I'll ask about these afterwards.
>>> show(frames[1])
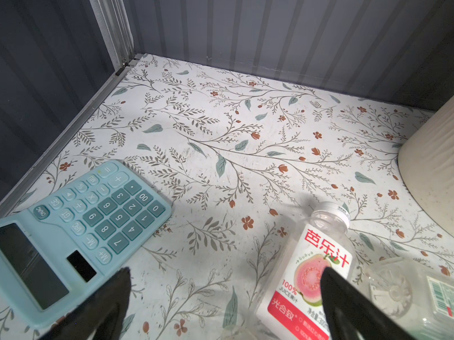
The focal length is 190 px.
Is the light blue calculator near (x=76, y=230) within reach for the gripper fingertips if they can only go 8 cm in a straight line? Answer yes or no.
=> No.
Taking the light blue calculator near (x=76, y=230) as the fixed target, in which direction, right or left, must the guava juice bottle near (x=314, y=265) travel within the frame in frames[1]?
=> Left.
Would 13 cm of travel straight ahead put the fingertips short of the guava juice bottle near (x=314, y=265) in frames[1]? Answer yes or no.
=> No.
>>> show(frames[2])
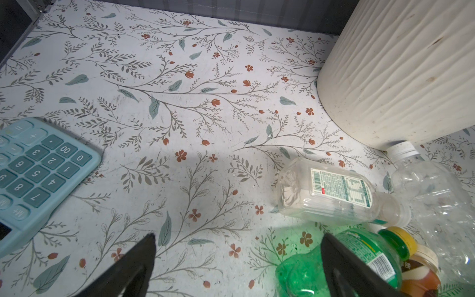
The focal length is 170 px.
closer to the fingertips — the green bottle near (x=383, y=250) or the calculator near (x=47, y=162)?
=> The green bottle.
